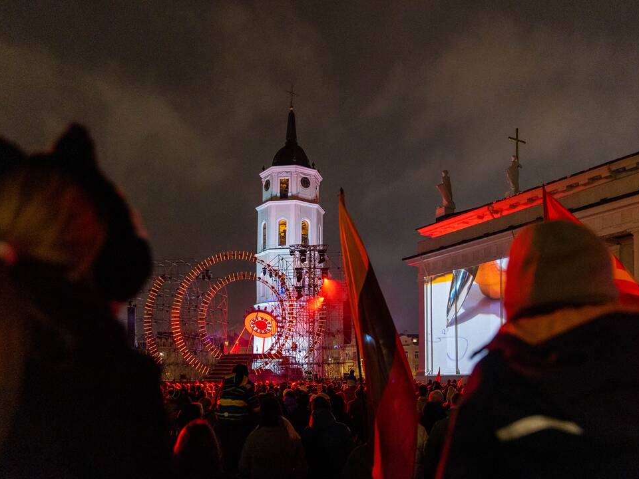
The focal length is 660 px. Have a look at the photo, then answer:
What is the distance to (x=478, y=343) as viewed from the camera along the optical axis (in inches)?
1118

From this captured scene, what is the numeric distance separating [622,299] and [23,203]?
2.01 metres

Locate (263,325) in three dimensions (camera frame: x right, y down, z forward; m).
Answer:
(-3.25, 5.04, 38.87)

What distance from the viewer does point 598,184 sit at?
89.3 feet

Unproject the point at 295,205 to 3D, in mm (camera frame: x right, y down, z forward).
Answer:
(-2850, -4020, 77967)

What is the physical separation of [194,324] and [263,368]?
47.2ft

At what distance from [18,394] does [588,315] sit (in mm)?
1519

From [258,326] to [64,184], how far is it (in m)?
37.5

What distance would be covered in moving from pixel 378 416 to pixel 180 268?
44.5m

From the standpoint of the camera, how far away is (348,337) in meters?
66.3

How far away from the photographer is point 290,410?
10973 mm

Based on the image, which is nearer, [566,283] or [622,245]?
[566,283]

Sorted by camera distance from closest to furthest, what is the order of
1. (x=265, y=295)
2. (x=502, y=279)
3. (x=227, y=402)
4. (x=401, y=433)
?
(x=401, y=433) → (x=227, y=402) → (x=502, y=279) → (x=265, y=295)

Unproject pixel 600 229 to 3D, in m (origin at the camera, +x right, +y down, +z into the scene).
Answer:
(10.17, -0.35, 23.92)

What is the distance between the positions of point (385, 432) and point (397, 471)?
0.27 meters

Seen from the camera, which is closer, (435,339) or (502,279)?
(502,279)

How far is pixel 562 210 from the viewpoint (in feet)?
25.3

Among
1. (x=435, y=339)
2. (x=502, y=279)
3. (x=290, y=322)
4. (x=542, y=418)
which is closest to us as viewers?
(x=542, y=418)

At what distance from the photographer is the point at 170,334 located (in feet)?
145

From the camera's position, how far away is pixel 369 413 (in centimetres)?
629

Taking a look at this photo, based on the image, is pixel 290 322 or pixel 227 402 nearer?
pixel 227 402

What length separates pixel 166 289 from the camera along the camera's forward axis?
45941mm

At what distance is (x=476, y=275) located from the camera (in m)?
30.6
